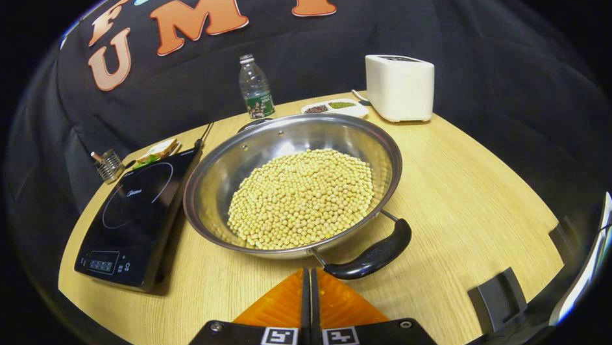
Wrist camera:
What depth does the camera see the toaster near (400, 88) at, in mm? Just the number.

378

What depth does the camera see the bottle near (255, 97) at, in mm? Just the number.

411

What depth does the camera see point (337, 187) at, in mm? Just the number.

261

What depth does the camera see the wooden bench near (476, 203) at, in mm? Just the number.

218

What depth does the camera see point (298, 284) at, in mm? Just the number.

116

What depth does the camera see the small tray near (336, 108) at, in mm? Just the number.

532

